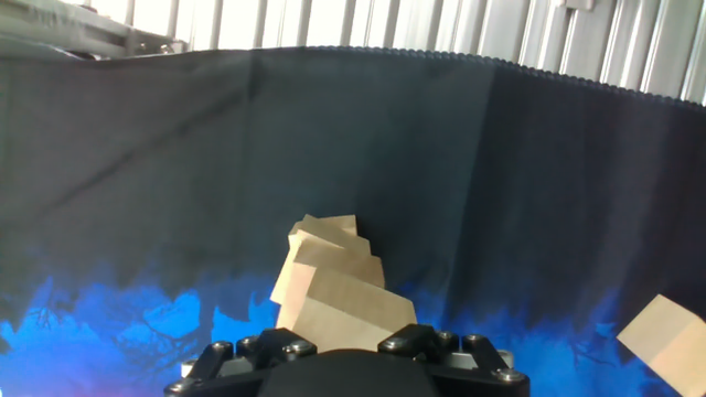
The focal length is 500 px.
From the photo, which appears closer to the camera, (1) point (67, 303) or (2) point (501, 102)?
(2) point (501, 102)

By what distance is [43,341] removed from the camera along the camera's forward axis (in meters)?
0.505

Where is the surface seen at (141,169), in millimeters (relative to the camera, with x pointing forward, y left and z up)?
(480, 206, 23)

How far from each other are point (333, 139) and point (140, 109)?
18.4 centimetres

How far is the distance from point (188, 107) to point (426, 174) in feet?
0.771

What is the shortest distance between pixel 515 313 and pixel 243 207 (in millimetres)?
290

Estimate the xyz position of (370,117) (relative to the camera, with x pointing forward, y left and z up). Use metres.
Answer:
(0.472, -0.013, 0.072)

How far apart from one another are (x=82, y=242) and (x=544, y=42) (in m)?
0.483

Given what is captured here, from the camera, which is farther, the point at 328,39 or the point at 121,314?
the point at 121,314

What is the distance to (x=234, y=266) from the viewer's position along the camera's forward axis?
49.4cm

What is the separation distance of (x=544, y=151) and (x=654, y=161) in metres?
0.106

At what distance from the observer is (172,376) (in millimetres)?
511

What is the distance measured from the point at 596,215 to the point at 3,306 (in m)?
0.593

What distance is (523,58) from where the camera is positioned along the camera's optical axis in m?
0.468

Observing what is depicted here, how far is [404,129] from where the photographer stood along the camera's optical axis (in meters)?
0.473

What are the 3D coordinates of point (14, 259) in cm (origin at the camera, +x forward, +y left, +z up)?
(49.3, 33.7, -6.5)

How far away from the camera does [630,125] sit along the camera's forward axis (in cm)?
47.2

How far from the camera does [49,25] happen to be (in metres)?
0.329

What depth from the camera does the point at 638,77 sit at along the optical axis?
18.50 inches

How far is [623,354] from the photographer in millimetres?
506

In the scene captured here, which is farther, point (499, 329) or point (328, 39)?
point (499, 329)
